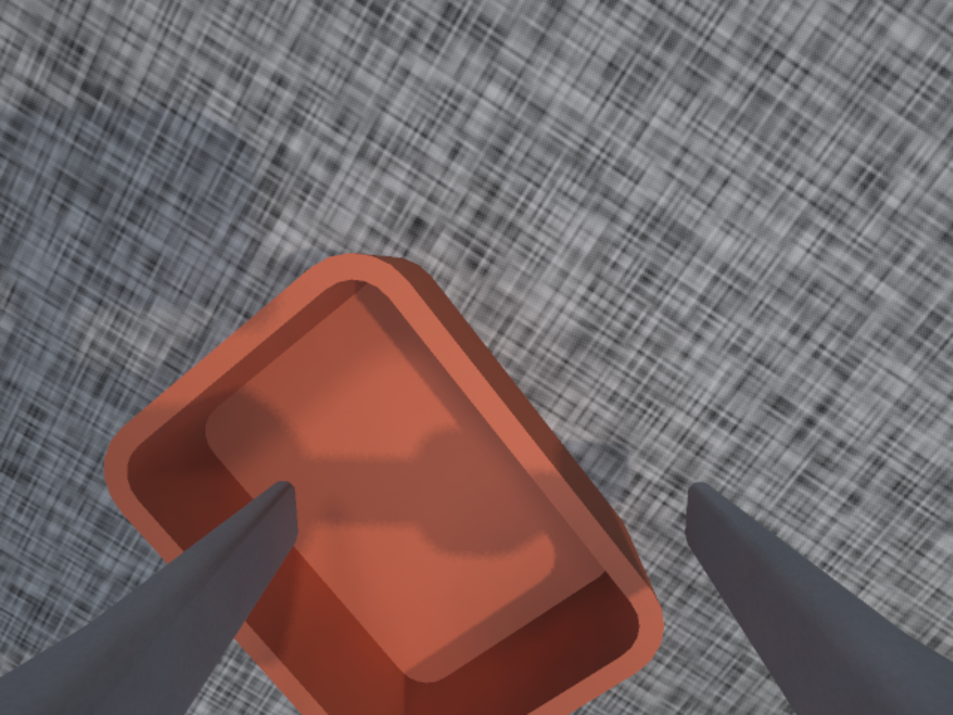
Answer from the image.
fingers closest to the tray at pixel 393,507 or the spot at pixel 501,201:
tray
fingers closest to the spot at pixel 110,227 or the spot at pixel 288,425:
spot at pixel 288,425
